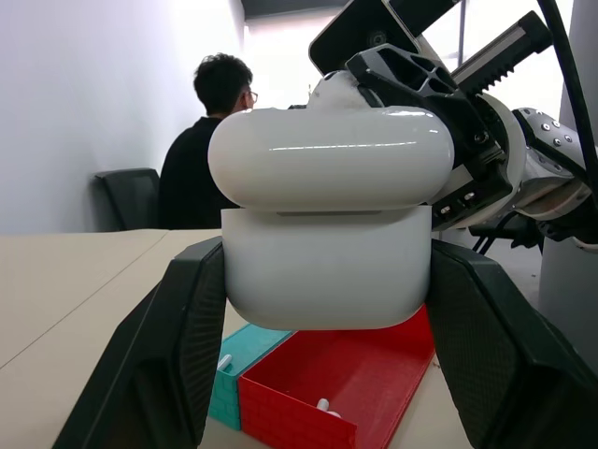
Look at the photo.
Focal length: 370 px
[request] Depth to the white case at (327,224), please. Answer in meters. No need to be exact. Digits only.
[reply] 0.08
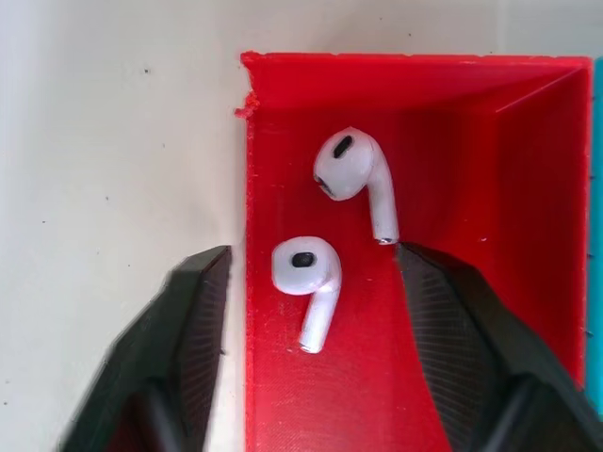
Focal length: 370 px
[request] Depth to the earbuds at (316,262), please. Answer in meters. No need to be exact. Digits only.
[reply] 0.10
